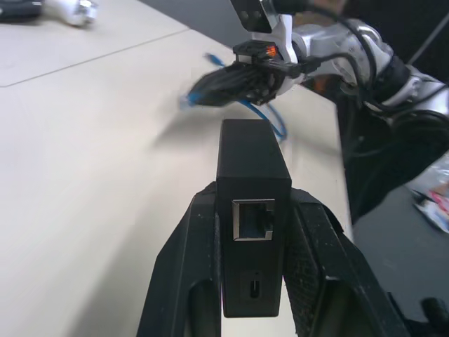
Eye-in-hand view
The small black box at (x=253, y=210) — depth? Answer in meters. 0.076 meters.
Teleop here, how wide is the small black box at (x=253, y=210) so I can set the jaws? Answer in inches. 0.7 inches.
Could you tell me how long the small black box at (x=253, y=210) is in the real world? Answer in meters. 0.074 meters.
